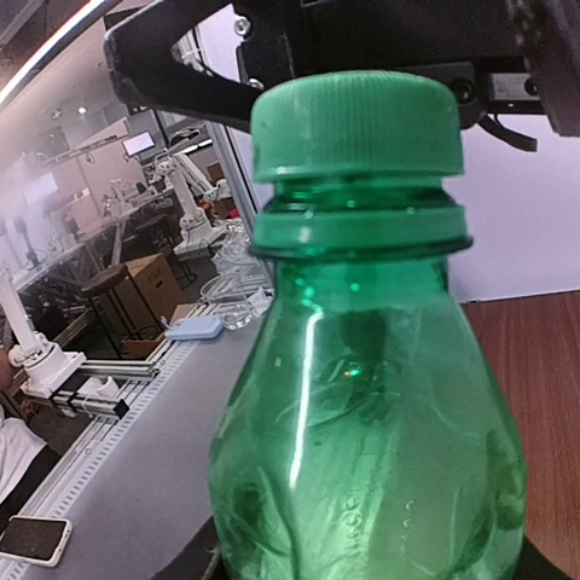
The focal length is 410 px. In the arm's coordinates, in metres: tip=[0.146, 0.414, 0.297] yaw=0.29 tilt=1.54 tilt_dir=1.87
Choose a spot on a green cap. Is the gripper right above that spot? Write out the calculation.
Green cap: at (341, 123)
Spot straight below the gripper: below the image
Gap right in the image ≈ 0.020 m
Gap up in the image ≈ -0.006 m (as if seen from straight overhead; perspective puts the point's pixel above the landing spot)
Image right, in the arm's axes = (cos(yaw), sin(yaw)) = (cos(0.29), sin(0.29)) = (0.958, 0.286)
Image up, in the arm's axes = (-sin(yaw), cos(yaw)) = (-0.286, 0.958)
Move = gap right * image right + gap up * image up = 0.020 * (0.958, 0.286) + (-0.006) * (-0.286, 0.958) = (0.021, 0.000) m
New position = tip + move = (0.146, 0.414) + (0.021, 0.000) = (0.167, 0.414) m
Distance to move = sqrt(0.021^2 + 0.000^2) = 0.021 m
Lined up (within 0.02 m)? 0.021 >= 0.02, so no
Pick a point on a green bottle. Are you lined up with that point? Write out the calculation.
Green bottle: at (367, 462)
Spot straight below the gripper: below the image
Gap right in the image ≈ 0.013 m
Gap up in the image ≈ -0.024 m (as if seen from straight overhead; perspective puts the point's pixel above the landing spot)
Image right, in the arm's axes = (cos(yaw), sin(yaw)) = (cos(0.29), sin(0.29)) = (0.958, 0.286)
Image up, in the arm's axes = (-sin(yaw), cos(yaw)) = (-0.286, 0.958)
Move = gap right * image right + gap up * image up = 0.013 * (0.958, 0.286) + (-0.024) * (-0.286, 0.958) = (0.019, -0.019) m
New position = tip + move = (0.146, 0.414) + (0.019, -0.019) = (0.165, 0.395) m
Distance to move = sqrt(0.019^2 + (-0.019)^2) = 0.027 m
Lined up (within 0.02 m)? 0.027 >= 0.02, so no
